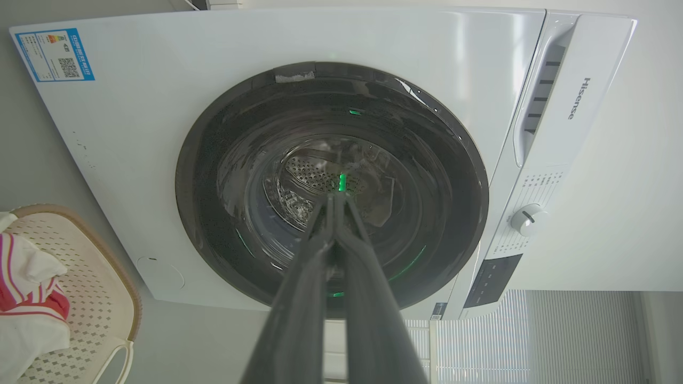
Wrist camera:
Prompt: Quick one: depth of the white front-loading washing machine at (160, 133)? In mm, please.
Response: Its depth is about 399 millimetres.

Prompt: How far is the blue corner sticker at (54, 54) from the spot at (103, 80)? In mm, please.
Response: About 80 millimetres.

